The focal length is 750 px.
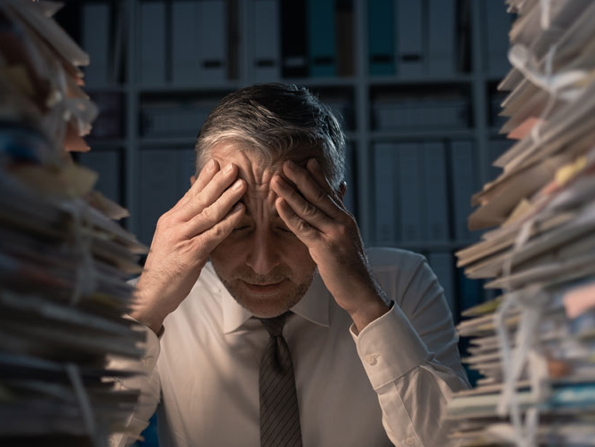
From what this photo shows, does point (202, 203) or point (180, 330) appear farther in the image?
point (180, 330)

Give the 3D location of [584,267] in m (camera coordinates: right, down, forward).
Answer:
(0.18, 0.03, 0.47)

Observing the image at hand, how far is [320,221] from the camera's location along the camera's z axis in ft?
4.45

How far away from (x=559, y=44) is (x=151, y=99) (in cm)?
293

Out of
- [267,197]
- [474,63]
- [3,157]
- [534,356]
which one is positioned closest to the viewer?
[3,157]

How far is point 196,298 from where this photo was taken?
6.44 ft

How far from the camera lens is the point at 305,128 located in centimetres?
153

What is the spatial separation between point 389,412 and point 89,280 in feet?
2.65

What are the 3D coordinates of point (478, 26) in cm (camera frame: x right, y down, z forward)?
(75, -82, 321)

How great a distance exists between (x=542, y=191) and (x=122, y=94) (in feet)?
9.50

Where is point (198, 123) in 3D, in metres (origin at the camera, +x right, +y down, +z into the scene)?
(-0.42, -0.42, 3.18)

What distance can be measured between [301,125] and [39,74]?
42.7 inches

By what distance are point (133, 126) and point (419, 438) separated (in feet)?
7.56

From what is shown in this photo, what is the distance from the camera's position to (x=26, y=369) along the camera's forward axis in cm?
44

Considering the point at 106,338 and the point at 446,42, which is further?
the point at 446,42

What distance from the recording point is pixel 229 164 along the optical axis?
1.45 metres

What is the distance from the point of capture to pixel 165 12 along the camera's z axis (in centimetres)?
325

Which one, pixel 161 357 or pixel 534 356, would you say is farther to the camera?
pixel 161 357

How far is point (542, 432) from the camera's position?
0.50 meters

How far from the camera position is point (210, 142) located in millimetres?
1576

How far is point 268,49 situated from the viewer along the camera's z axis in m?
3.21

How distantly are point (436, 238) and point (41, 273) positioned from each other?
108 inches

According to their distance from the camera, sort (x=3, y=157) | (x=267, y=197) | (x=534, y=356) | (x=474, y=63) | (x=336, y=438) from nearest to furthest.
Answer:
(x=3, y=157), (x=534, y=356), (x=267, y=197), (x=336, y=438), (x=474, y=63)
